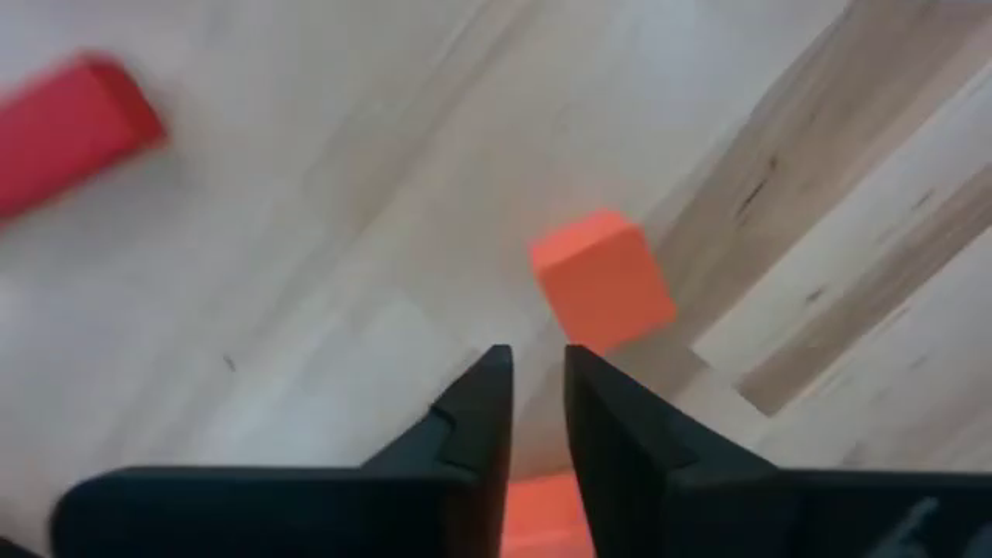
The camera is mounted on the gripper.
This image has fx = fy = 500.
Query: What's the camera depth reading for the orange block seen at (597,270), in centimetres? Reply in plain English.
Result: The depth of the orange block seen at (597,270) is 13.5 centimeters.
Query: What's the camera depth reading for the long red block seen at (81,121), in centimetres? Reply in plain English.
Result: The depth of the long red block seen at (81,121) is 13.1 centimeters.
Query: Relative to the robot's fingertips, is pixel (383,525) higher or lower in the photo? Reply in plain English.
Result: Pixel (383,525) is lower in the photo.
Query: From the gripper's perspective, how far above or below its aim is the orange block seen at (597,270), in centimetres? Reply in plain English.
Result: On the wrist cam picture, the orange block seen at (597,270) is away from where the fingers aim, vertically, by 1.3 centimeters up.
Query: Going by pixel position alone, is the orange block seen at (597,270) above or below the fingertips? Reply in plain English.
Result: The orange block seen at (597,270) appears above the fingertips in the camera image.
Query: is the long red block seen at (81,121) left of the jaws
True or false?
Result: true
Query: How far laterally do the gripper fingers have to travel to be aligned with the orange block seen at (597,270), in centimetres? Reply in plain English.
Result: Measured left/right from the fingertips, the orange block seen at (597,270) sits 1.6 centimeters to the right.
